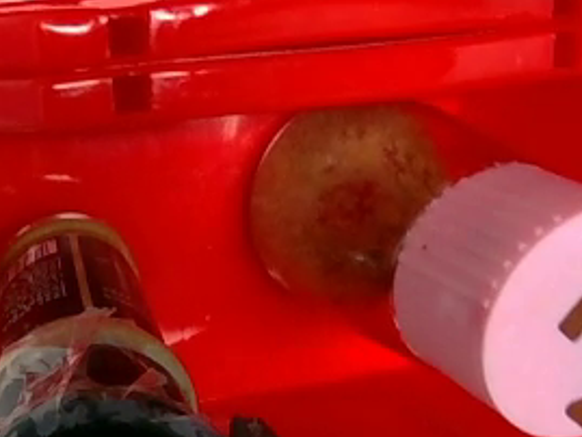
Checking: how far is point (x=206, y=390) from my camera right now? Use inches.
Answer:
10.3 in.
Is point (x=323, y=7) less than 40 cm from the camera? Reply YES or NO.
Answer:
YES
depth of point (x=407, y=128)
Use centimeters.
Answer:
Maybe 26.1 cm.
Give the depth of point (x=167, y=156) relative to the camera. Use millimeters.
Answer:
Maybe 240 mm.
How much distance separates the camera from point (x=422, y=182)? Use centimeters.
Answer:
Roughly 26.5 cm from the viewpoint.
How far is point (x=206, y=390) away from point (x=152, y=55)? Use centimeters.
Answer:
About 13.4 cm, straight-line.
